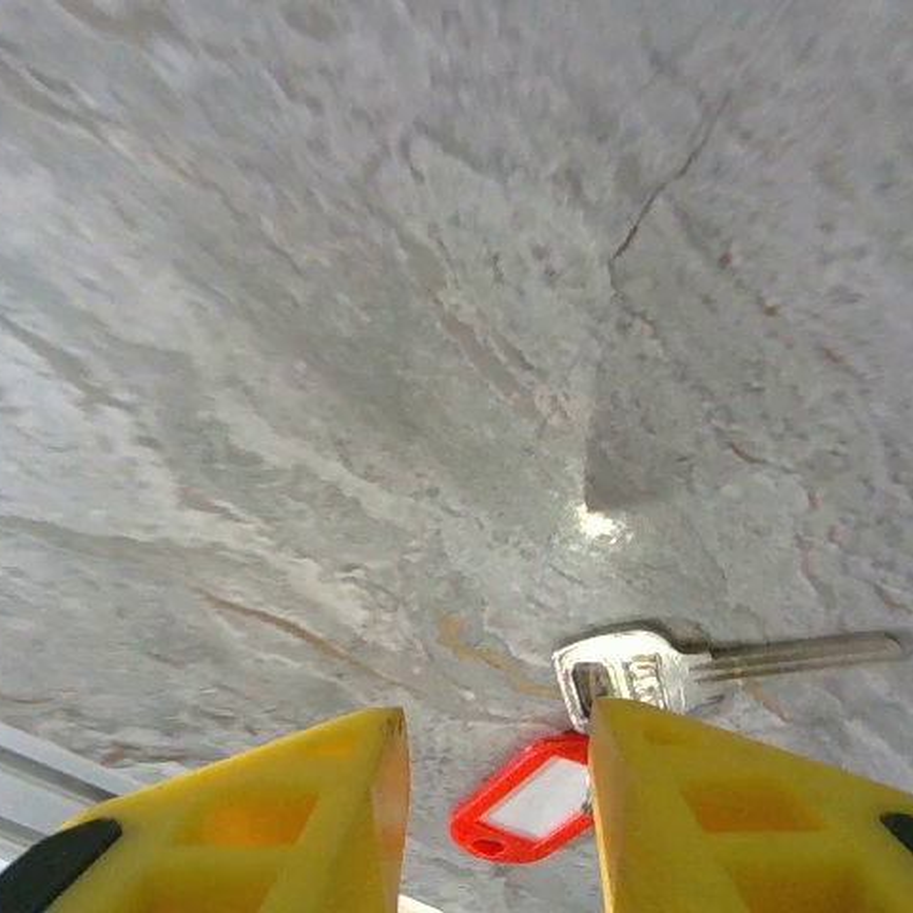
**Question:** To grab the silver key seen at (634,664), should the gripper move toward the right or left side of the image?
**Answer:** right

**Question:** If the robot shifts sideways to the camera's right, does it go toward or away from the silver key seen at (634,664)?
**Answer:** toward

